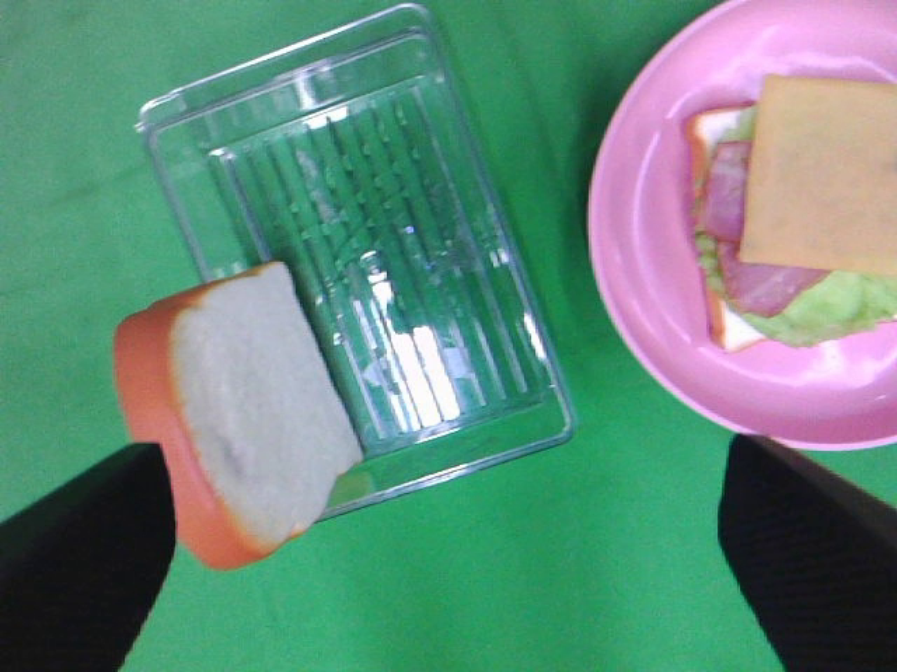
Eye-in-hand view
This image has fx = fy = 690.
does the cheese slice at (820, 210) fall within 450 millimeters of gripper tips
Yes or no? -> Yes.
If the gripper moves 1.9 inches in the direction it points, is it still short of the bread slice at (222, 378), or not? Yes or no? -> Yes.
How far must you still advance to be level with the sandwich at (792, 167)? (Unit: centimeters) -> 19.7 centimeters forward.
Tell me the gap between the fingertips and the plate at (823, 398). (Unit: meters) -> Close to 0.277 meters.
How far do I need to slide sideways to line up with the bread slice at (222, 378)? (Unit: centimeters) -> About 7.6 centimeters left, I think.
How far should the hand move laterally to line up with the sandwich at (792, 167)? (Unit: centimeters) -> Around 15.2 centimeters right.
